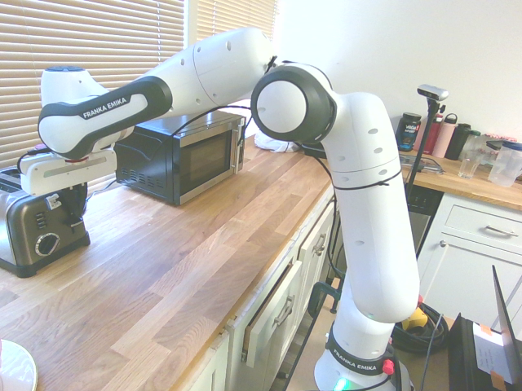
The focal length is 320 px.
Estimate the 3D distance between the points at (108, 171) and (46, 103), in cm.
21.2
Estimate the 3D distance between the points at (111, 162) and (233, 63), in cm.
46.1
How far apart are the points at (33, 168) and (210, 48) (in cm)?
43.8
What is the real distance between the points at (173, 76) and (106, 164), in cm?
38.0
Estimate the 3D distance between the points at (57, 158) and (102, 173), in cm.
11.5
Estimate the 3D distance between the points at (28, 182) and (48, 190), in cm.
4.5
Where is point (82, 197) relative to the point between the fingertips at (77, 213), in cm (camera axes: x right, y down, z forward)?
2.6, -3.8, -2.1
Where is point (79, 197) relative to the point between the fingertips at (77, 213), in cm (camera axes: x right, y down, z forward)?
2.2, -3.8, -2.8
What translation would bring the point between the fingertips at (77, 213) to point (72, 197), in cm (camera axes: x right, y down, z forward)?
1.4, -3.8, -4.4
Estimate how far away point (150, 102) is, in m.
0.492
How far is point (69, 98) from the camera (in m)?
0.607
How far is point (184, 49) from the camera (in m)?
0.507
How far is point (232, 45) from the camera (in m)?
0.470
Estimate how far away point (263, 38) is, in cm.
47.5
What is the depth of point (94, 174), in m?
0.753
